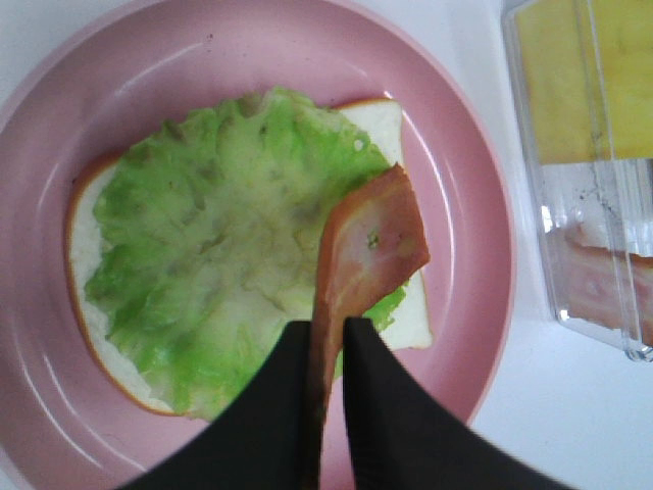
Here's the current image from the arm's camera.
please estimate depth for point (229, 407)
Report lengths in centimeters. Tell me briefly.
Point (229, 407) sits 8.1 centimeters from the camera.

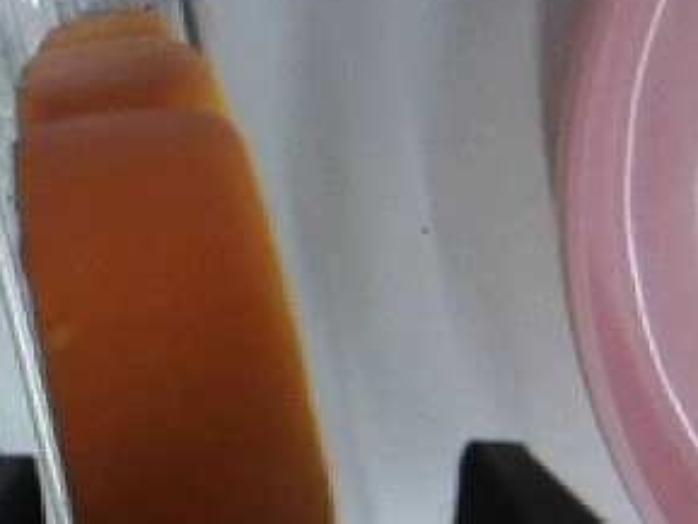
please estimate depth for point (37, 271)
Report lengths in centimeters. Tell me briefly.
Point (37, 271) sits 8.7 centimeters from the camera.

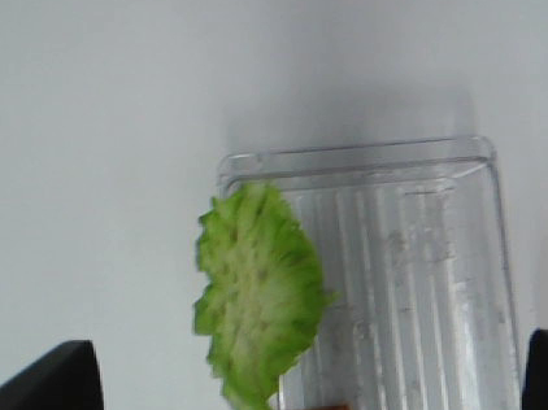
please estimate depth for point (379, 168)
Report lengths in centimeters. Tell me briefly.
Point (379, 168) sits 34.7 centimeters from the camera.

